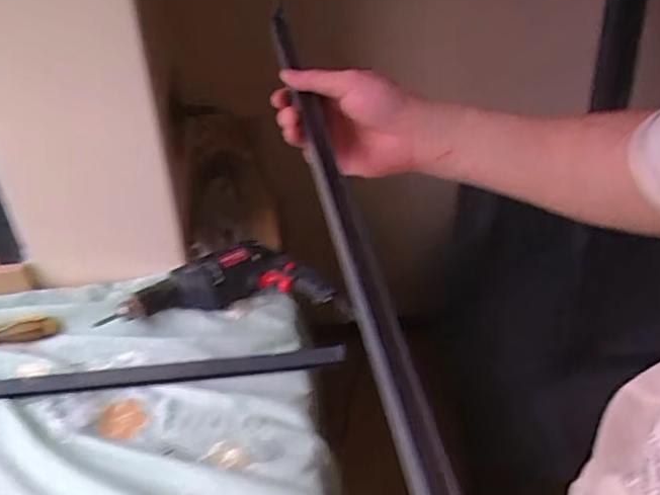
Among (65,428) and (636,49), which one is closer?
(65,428)

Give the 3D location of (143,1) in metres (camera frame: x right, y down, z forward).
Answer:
(-0.233, -0.305, 0.690)

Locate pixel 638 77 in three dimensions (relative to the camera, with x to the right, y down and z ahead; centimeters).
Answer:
(68.5, -38.0, 133.7)

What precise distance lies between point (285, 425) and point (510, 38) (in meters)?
0.99

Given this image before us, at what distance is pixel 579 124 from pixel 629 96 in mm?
1023

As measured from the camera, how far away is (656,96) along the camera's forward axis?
1374 mm

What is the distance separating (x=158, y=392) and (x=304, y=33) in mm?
732

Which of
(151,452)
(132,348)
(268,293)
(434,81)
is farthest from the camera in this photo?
(434,81)

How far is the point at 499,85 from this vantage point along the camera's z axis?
1334 mm

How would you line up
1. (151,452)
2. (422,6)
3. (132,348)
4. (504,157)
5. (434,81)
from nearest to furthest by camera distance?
(504,157)
(151,452)
(132,348)
(422,6)
(434,81)

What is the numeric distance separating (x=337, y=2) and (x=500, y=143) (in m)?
0.67

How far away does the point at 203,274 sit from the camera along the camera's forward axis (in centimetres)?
81.8

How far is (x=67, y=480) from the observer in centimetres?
61.6

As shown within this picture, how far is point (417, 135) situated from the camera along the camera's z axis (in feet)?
1.54

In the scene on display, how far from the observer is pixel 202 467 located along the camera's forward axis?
0.64 m

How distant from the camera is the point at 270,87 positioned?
1.08 m

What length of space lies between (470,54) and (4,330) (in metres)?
1.05

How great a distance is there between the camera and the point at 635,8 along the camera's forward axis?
1.26 meters

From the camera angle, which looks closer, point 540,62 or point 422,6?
point 422,6

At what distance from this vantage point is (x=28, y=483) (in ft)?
2.02

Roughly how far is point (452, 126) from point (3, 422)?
629mm

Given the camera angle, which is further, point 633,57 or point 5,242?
point 633,57

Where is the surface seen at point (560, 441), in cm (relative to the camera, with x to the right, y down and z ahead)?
(49.7, 42.3, 126.9)
